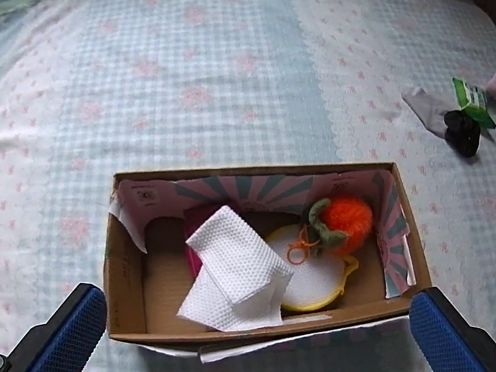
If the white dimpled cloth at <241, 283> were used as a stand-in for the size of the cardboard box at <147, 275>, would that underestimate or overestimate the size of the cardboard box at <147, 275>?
Underestimate
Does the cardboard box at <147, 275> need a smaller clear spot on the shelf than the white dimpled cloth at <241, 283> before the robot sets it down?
No
